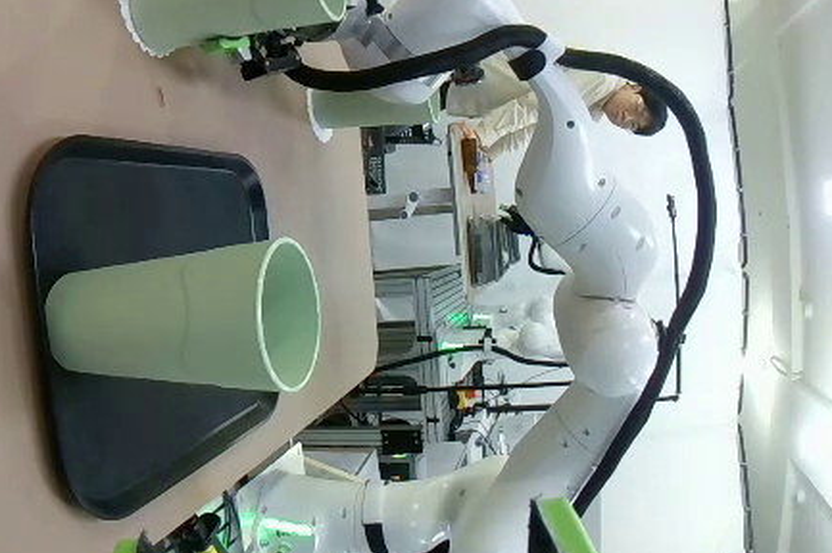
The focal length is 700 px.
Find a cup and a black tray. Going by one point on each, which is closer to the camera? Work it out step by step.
Cup: pixel (229, 315), depth: about 35.3 cm
Black tray: pixel (110, 202), depth: about 48.7 cm
Compare the depths: 35.3 < 48.7
Answer: cup
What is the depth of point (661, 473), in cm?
363.2
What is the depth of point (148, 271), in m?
0.388
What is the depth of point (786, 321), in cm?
351.8
